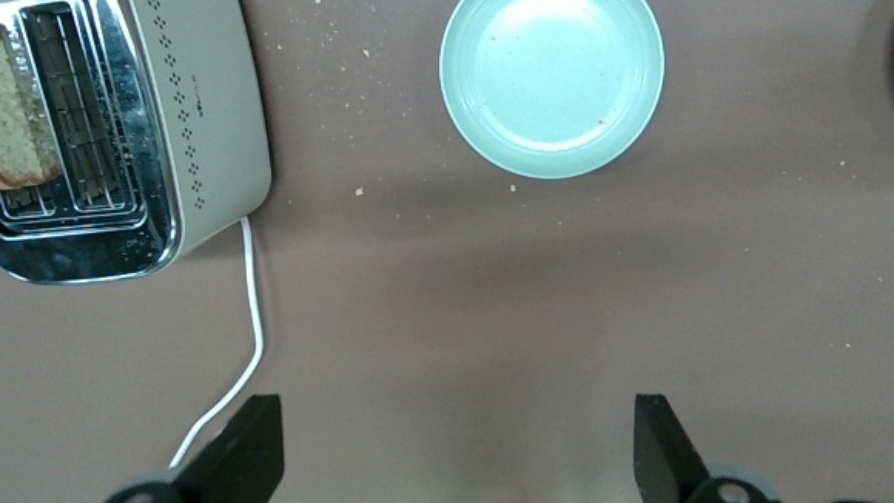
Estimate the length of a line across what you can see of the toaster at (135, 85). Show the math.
True span ~ 17.7 cm
Edges: (33, 85), (258, 85)
Span in the image = 258 - 33 = 225 px
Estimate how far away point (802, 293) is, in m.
0.593
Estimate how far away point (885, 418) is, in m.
0.623
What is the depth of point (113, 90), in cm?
38.9
